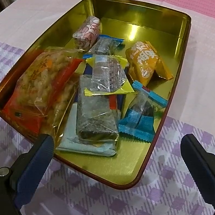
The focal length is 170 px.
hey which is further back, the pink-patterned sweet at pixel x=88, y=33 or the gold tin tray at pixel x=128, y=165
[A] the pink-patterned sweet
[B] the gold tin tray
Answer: A
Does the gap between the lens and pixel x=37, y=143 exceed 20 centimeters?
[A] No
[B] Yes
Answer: A
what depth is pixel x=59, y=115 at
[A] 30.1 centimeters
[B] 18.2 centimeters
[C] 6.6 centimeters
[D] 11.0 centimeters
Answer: B
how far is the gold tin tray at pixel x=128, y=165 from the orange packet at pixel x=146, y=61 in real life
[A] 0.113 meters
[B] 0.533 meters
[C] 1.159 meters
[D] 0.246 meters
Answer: A
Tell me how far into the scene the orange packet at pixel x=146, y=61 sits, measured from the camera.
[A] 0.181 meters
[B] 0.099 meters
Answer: A
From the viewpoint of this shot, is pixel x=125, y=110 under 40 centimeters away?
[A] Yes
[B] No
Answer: A
